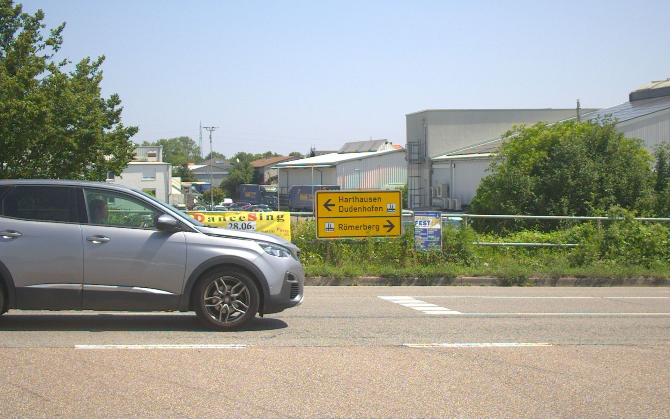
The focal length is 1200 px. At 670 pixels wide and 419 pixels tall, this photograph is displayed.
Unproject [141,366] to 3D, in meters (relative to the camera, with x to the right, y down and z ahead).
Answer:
(-1.63, 1.37, 10.21)

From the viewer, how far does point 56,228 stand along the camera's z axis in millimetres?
12612

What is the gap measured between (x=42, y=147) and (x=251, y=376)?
19.3 metres

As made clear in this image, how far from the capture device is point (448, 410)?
8325mm

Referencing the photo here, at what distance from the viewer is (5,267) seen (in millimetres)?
12435

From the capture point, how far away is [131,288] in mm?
12689

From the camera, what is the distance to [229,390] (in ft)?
29.7

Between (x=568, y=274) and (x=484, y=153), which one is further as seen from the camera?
(x=484, y=153)

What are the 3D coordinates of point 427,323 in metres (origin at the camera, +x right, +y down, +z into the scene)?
(1.14, 1.41, 14.32)

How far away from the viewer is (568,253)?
26.0 m

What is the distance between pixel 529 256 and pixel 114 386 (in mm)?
17221

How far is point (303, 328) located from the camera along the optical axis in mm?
13446

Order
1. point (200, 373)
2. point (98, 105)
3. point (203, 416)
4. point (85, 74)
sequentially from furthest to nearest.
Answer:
point (85, 74)
point (98, 105)
point (200, 373)
point (203, 416)

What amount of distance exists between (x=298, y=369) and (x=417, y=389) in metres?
1.32

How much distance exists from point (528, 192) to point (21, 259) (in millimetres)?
26905

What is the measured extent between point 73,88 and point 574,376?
19.0 metres

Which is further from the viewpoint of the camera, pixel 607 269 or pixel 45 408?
pixel 607 269

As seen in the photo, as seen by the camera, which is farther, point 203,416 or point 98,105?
point 98,105

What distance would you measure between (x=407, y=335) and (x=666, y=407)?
458 cm

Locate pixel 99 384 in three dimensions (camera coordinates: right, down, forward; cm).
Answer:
(-179, 137, 917)

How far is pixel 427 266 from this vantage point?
22.6 m

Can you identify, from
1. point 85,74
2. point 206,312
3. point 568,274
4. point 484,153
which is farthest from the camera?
point 484,153

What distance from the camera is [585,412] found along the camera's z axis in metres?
8.31
